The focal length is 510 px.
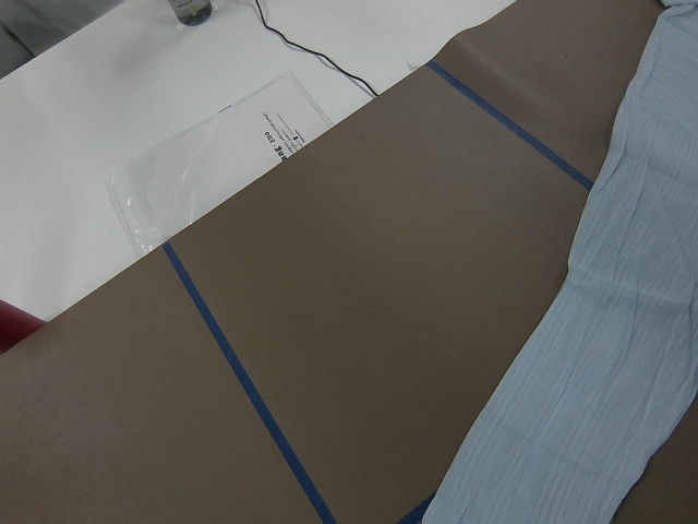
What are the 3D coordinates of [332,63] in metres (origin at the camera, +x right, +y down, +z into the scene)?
(-0.029, -0.331, 0.834)

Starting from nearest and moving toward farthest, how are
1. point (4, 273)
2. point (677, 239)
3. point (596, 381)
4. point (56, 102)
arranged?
point (596, 381) → point (677, 239) → point (4, 273) → point (56, 102)

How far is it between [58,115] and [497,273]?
83.7 centimetres

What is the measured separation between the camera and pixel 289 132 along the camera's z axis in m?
0.782

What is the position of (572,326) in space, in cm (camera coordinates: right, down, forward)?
(20.4, 5.7, 46.4)

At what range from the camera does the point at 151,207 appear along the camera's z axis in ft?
2.524

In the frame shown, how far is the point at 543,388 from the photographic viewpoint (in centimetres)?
44.5

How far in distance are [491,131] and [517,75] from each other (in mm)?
90

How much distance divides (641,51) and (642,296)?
1.035 feet

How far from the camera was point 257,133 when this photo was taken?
794mm

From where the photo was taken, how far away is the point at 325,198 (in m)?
0.586

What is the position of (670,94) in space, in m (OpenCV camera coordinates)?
(0.353, -0.188, 0.556)

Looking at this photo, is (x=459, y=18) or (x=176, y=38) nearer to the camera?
(x=459, y=18)

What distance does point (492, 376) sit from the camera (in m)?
0.460

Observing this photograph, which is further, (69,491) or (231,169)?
(231,169)

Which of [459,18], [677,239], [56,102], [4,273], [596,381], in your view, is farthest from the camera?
[56,102]

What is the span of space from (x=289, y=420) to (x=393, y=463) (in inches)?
4.10

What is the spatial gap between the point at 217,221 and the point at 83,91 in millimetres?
539

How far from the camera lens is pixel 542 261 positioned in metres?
0.499

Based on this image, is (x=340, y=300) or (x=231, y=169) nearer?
(x=340, y=300)

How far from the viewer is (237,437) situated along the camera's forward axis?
1.578ft

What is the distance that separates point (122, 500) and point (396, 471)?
0.852 ft

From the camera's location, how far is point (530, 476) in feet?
1.365
